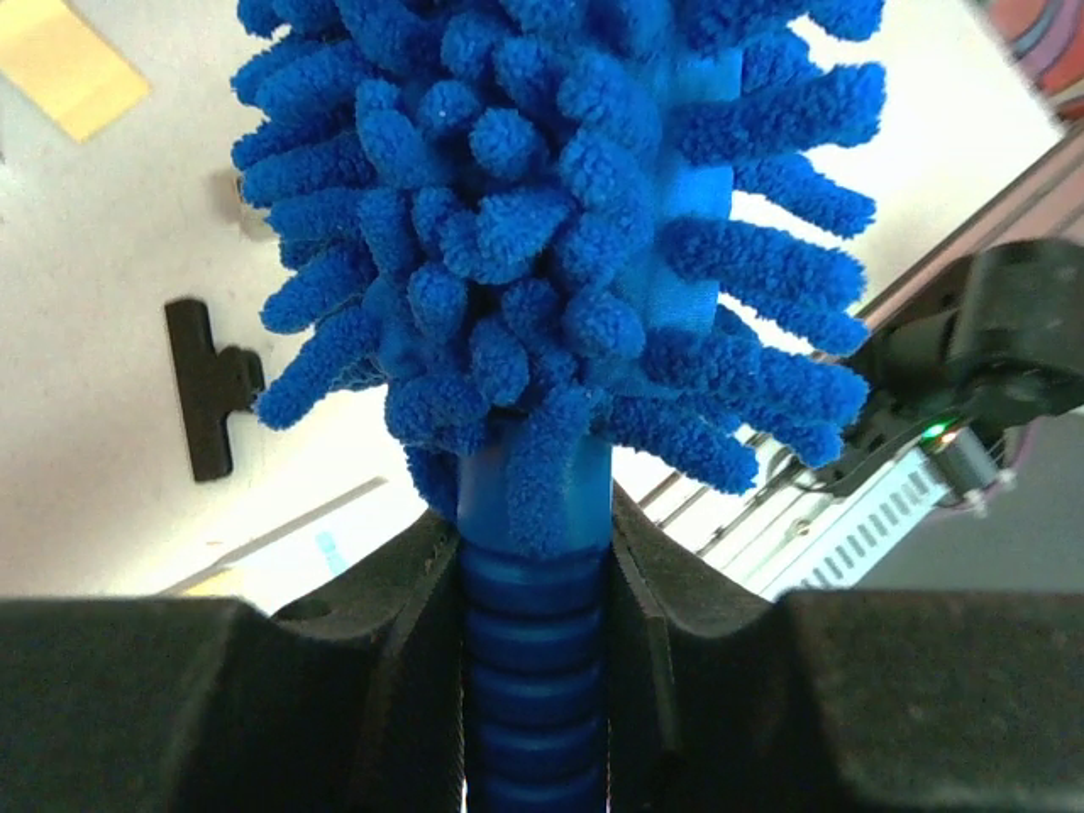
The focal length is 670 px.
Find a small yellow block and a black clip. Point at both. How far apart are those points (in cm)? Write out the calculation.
Small yellow block: pixel (85, 85), depth ≈ 36.3 cm
Black clip: pixel (221, 385), depth ≈ 35.5 cm
Difference in the image plane ≈ 18.4 cm
Depth difference = 36.3 − 35.5 = 0.8 cm
Straight-line distance = √(difference in the image plane² + depth difference²) = √(18.4² + 0.8²) = 18.4 cm
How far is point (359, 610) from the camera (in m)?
0.074
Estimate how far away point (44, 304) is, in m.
0.353
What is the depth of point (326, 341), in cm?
9.8
